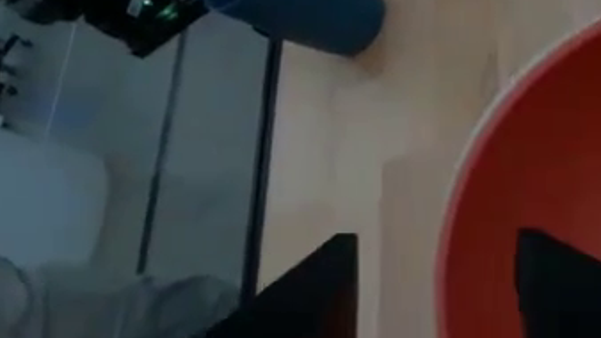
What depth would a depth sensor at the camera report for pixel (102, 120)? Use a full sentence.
Pixel (102, 120) lies at roughly 304.6 centimeters from the camera.
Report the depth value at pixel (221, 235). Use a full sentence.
The camera is separated from pixel (221, 235) by 192.3 centimeters.
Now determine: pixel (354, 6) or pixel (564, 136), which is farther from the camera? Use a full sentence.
Looking at pixel (354, 6) and pixel (564, 136), the one further back is pixel (354, 6).
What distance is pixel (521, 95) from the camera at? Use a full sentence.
In camera coordinates, pixel (521, 95) has a depth of 16.5 centimeters.
